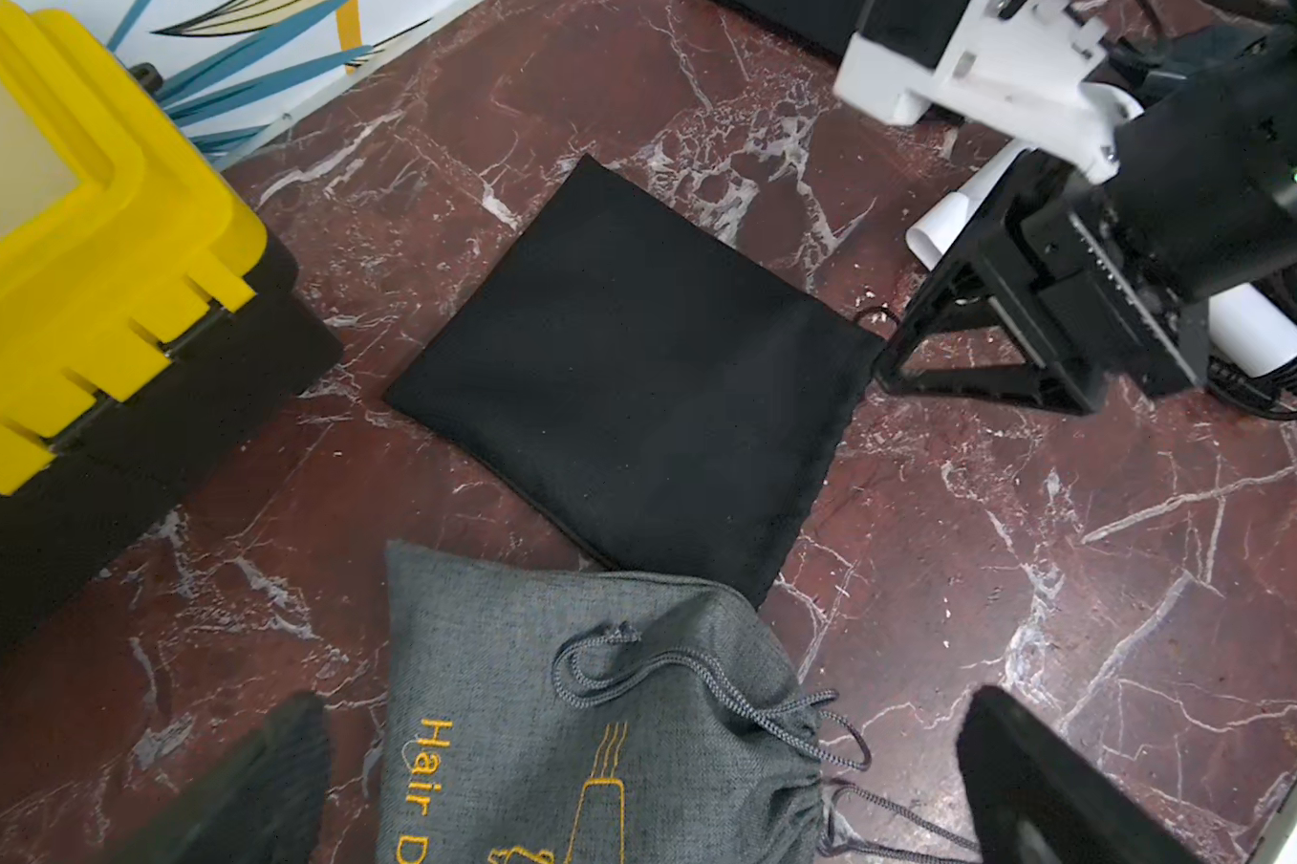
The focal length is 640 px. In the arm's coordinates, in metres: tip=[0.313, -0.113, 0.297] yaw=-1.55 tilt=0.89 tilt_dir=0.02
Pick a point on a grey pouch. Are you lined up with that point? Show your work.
Grey pouch: at (603, 757)
Where the gripper would land, going straight down: (645, 679)
Error right in the image ≈ -0.018 m
Error up in the image ≈ -0.029 m
Image right, in the arm's axes = (cos(yaw), sin(yaw)) = (cos(-1.55), sin(-1.55)) = (0.021, -1.000)
Image up, in the arm's axes = (-sin(yaw), cos(yaw)) = (1.000, 0.021)
Move = error right * image right + error up * image up = -0.018 * (0.021, -1.000) + (-0.029) * (1.000, 0.021) = (-0.029, 0.017) m
Target = tip + move = (0.313, -0.113) + (-0.029, 0.017) = (0.284, -0.096) m
Distance to move = sqrt((-0.029)^2 + 0.017^2) = 0.034 m
Lined up (within 0.02 m)? 0.034 >= 0.02, so no
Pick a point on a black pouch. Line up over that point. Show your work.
Black pouch: at (641, 379)
Where the gripper would land, going straight down: (645, 679)
Error right in the image ≈ -0.001 m
Error up in the image ≈ 0.158 m
Image right, in the arm's axes = (cos(yaw), sin(yaw)) = (cos(-1.55), sin(-1.55)) = (0.021, -1.000)
Image up, in the arm's axes = (-sin(yaw), cos(yaw)) = (1.000, 0.021)
Move = error right * image right + error up * image up = -0.001 * (0.021, -1.000) + 0.158 * (1.000, 0.021) = (0.158, 0.004) m
Target = tip + move = (0.313, -0.113) + (0.158, 0.004) = (0.471, -0.109) m
Distance to move = sqrt(0.158^2 + 0.004^2) = 0.158 m
Lined up to begin with (within 0.02 m)? 0.158 >= 0.02, so no
